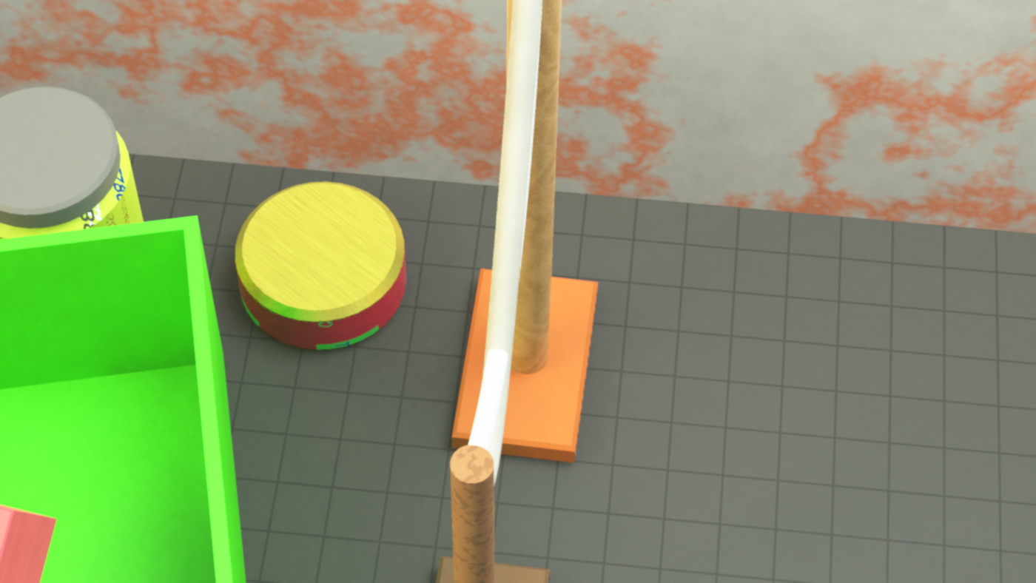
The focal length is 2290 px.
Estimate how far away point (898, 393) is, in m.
1.144
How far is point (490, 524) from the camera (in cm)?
89.8
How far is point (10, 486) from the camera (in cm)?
110.7
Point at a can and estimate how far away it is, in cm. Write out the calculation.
Pixel: (321, 265)
Opposite edges: (236, 271), (405, 261)
Apparent size = √((405 − 236)² + (271 − 261)²) = 169 px
Actual size ≈ 8.4 cm
Depth = focal length × actual size / apparent size = 2290 × 8.4 / 169 = 113.8 cm
